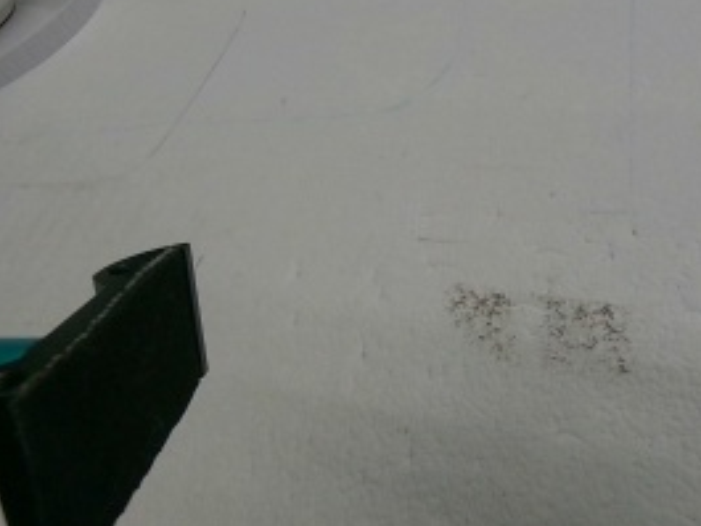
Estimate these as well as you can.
For this image, is the camera closer to the point at (x=268, y=524) or not, when compared with the point at (x=654, y=93)?

Yes.

Determine the additional camera distance of the point at (x=638, y=17) over the point at (x=199, y=498). [millimetres] Leave out the unit.

52

I need to know: is the point at (x=302, y=455) nearer the camera than the point at (x=117, y=117) is?

Yes.

